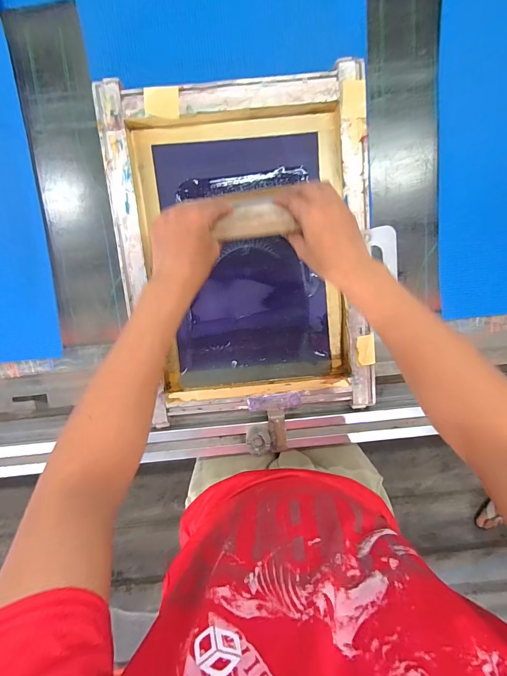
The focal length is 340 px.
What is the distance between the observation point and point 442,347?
33.2 centimetres

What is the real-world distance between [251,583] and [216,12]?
0.728 meters

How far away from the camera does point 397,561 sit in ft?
0.922

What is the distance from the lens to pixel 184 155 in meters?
0.496

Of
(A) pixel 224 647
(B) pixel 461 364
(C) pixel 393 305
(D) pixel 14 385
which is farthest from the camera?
(D) pixel 14 385

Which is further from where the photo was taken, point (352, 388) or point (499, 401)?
point (352, 388)

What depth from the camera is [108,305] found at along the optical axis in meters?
0.540

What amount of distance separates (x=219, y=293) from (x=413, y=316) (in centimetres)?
29.2

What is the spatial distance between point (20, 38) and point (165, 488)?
4.674 feet

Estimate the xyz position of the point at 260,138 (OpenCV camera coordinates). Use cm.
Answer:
(1.0, -29.5, 50.1)

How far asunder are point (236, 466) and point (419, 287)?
1.399 feet

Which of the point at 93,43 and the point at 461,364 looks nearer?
the point at 461,364

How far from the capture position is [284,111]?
0.475 m

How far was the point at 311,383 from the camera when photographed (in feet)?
1.761

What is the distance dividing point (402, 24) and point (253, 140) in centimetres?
25.2

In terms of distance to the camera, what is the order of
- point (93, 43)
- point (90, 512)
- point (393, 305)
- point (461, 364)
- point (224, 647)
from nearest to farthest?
point (224, 647) → point (90, 512) → point (461, 364) → point (393, 305) → point (93, 43)

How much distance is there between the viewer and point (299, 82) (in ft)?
1.508

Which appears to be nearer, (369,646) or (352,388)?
(369,646)

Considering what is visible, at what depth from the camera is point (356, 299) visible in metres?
0.381

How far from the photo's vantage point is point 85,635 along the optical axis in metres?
0.210

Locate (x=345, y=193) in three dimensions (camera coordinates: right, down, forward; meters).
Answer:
(0.133, -0.210, 0.491)

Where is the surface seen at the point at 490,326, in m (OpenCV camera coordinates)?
(0.383, -0.019, 0.546)

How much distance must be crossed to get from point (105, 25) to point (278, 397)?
22.84 inches
